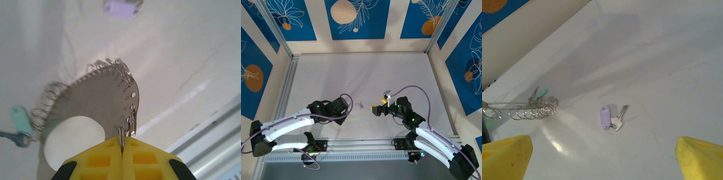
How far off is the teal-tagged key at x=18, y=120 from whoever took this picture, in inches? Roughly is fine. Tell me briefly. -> It's about 9 inches away.
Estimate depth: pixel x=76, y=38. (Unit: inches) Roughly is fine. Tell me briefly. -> Approximately 8 inches.
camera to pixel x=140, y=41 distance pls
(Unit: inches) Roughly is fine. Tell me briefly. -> Maybe 9 inches.
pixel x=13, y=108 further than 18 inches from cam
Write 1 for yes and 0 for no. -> 0
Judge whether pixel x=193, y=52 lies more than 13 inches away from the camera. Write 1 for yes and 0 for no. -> 0
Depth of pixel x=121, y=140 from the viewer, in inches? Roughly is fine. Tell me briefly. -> Estimated at 3 inches.
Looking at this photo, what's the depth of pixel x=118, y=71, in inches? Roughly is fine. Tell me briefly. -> Looks like 9 inches.
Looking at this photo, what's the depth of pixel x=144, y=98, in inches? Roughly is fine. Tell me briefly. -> Approximately 9 inches.
